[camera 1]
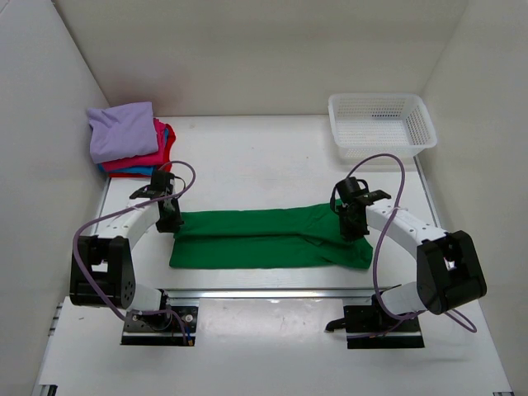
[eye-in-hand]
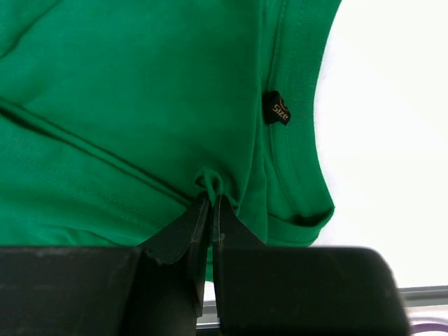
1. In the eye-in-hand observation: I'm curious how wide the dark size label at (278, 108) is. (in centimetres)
1.3
